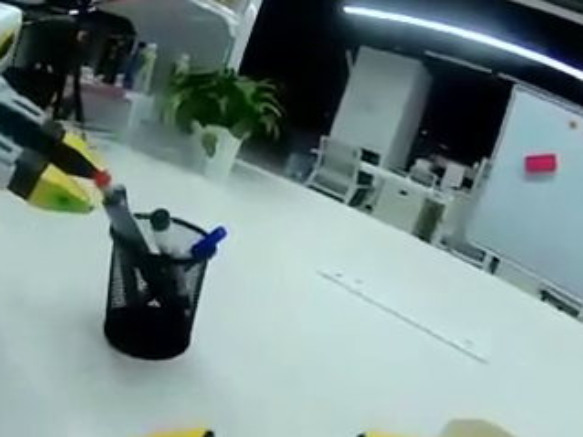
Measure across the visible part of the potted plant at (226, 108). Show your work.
Real size ≈ 26.3 cm
Edge pixels: (188, 133), (267, 82)
Apparent size = √((267 − 188)² + (133 − 82)²) = 94 px
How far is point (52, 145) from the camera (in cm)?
25.7
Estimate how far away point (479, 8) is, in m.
2.844
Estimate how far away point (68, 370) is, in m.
0.249
